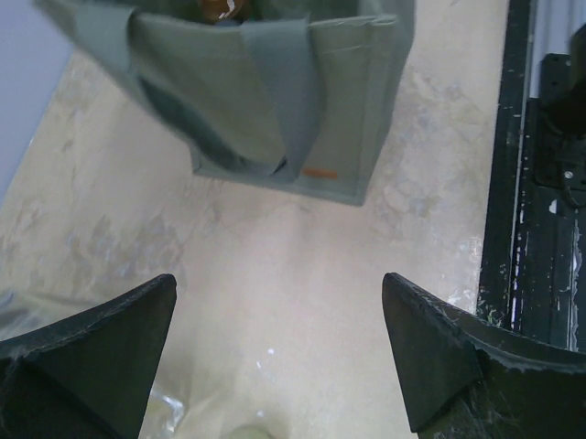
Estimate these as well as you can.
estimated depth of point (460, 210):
0.462 metres.
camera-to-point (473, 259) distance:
0.443 metres.
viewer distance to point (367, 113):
0.293 metres.
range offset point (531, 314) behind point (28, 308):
0.100 metres.
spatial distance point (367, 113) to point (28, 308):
0.341 metres.
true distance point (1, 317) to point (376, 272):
0.384 metres.
